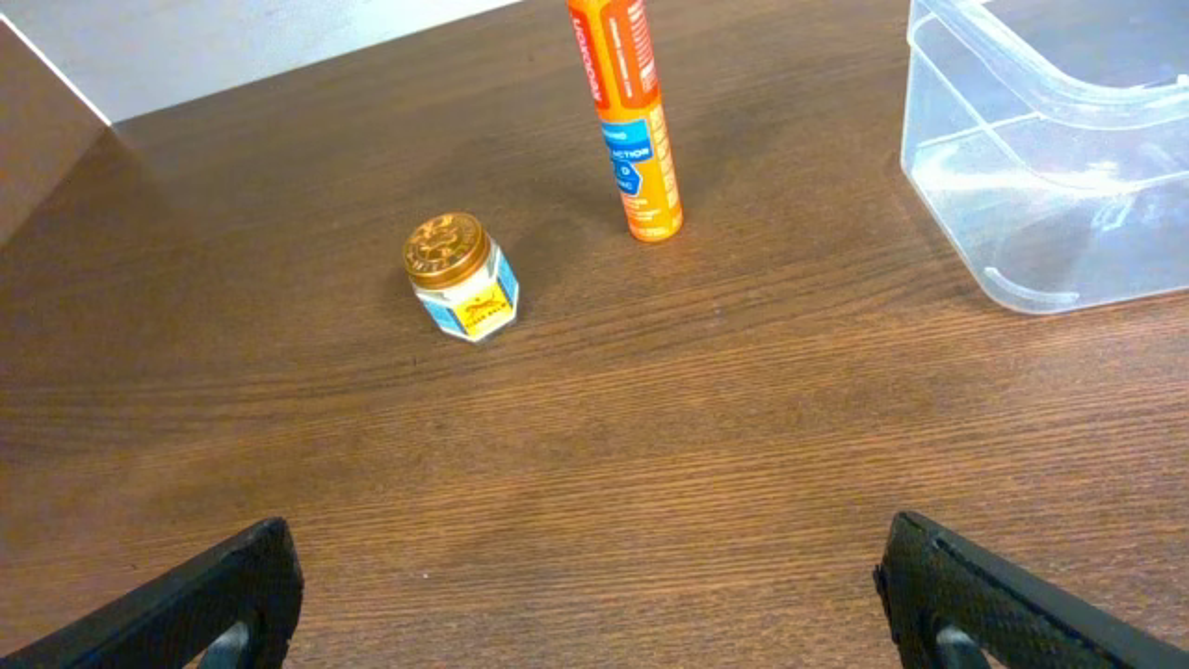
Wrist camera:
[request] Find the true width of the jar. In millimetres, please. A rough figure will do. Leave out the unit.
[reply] 42
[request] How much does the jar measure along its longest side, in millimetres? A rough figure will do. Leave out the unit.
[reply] 59
